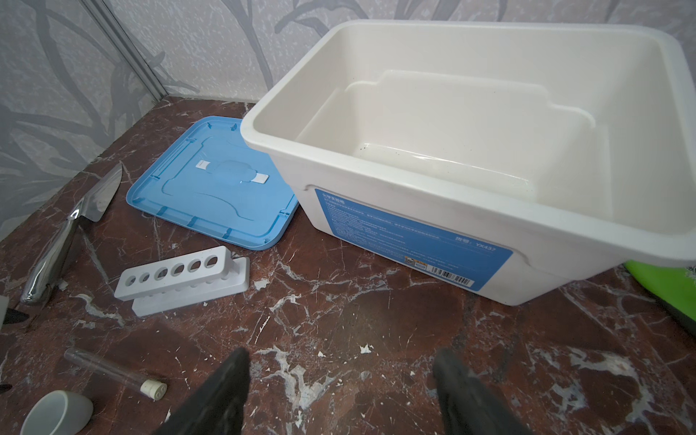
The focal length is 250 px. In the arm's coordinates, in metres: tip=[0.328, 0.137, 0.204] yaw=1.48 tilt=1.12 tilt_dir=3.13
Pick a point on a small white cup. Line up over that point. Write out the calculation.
Small white cup: at (59, 415)
Spot straight below the gripper: (369, 394)
Error right in the picture ≈ -0.329 m
Error up in the picture ≈ -0.013 m
Picture right, in the arm's axes = (cos(yaw), sin(yaw)) = (cos(1.48), sin(1.48)) = (0.091, 0.996)
Picture up, in the arm's axes = (-sin(yaw), cos(yaw)) = (-0.996, 0.091)
Move = error right × picture right + error up × picture up = -0.329 × (0.091, 0.996) + (-0.013) × (-0.996, 0.091) = (-0.017, -0.329) m
Goal = tip + move = (0.328, 0.137) + (-0.017, -0.329) = (0.311, -0.192) m
Length of the move = √((-0.017)² + (-0.329)²) = 0.329 m
Lined up already (within 0.02 m)? 0.329 ≥ 0.02, so no
